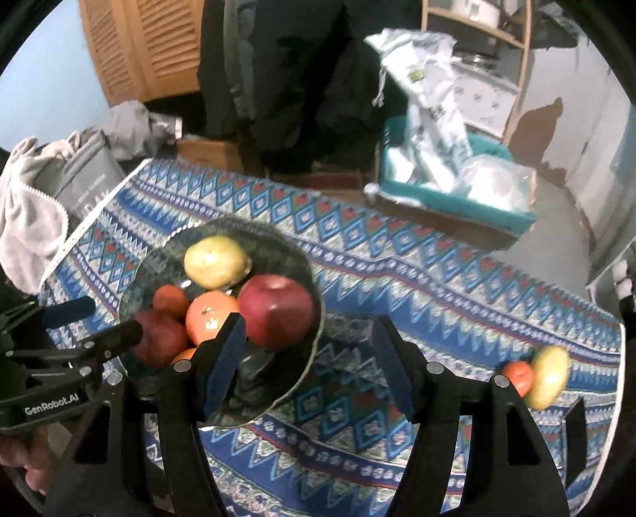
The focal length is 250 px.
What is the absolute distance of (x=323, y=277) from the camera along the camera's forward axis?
291mm

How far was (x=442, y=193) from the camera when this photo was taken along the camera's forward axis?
1.233ft

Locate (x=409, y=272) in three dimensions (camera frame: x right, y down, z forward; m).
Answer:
(0.112, 0.017, 0.253)

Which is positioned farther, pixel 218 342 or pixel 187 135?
pixel 187 135

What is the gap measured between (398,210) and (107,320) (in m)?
0.54

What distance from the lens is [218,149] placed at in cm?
75.6

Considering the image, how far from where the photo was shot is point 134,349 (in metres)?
0.19

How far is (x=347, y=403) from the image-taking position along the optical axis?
189 mm

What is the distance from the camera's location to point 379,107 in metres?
0.44

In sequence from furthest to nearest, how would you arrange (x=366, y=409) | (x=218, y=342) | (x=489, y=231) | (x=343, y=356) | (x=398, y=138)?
(x=398, y=138) → (x=489, y=231) → (x=343, y=356) → (x=366, y=409) → (x=218, y=342)

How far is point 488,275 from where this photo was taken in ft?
0.83

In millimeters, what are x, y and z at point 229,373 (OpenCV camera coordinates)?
(-31, 47, 88)

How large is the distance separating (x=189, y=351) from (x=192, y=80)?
0.75m

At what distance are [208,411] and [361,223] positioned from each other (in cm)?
28.8

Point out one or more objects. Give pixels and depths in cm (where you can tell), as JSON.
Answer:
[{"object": "patterned tablecloth", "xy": [357, 429], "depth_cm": 17.6}, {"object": "yellow fruit", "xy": [550, 376]}, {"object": "small red-orange fruit", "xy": [516, 376]}]

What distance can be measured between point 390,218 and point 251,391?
0.879 ft

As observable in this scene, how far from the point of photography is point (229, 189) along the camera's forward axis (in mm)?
370

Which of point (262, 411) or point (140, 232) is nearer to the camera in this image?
point (262, 411)
